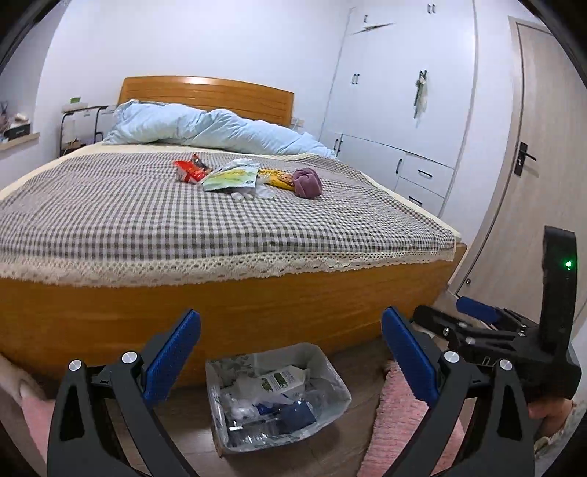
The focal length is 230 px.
From the look of it, the yellow wrapper at (277, 179) is 598 mm from the camera.
From the lens, the checked bedspread at (147, 227) is about 268 mm away.
In camera coordinates, the red wrapper at (189, 170) has a depth of 432 mm.
The vector from the checked bedspread at (147, 227) to the yellow wrapper at (277, 179) has a length of 401 mm.
